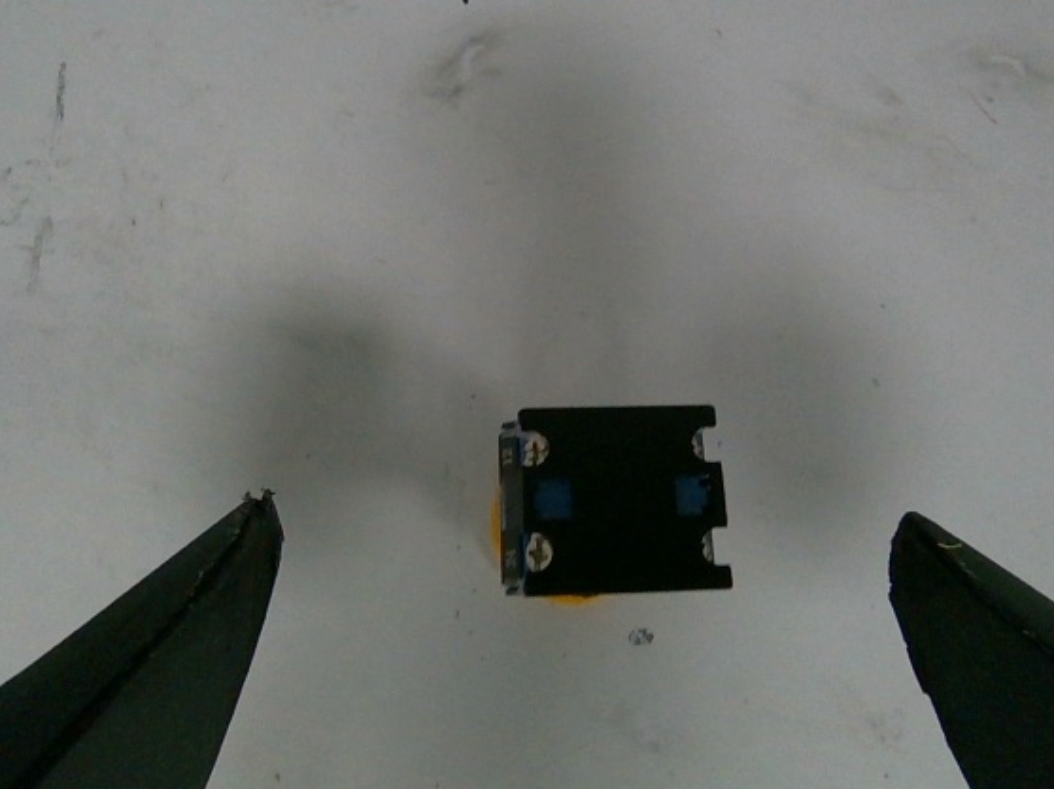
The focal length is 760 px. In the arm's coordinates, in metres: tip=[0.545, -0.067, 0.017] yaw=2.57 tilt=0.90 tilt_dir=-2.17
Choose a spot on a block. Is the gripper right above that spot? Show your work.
Block: at (616, 503)
Where the gripper would land: (559, 522)
Error right in the image ≈ 0.010 m
Error up in the image ≈ 0.003 m
Image right, in the arm's axes = (cos(yaw), sin(yaw)) = (cos(2.57), sin(2.57)) = (-0.841, 0.541)
Image up, in the arm's axes = (-sin(yaw), cos(yaw)) = (-0.541, -0.841)
Move = error right × image right + error up × image up = 0.010 × (-0.841, 0.541) + 0.003 × (-0.541, -0.841) = (-0.010, 0.003) m
Goal = tip + move = (0.545, -0.067) + (-0.010, 0.003) = (0.535, -0.064) m
Distance to move = √((-0.010)² + 0.003²) = 0.010 m
Lined up (within 0.02 m)? 0.010 < 0.02, so yes
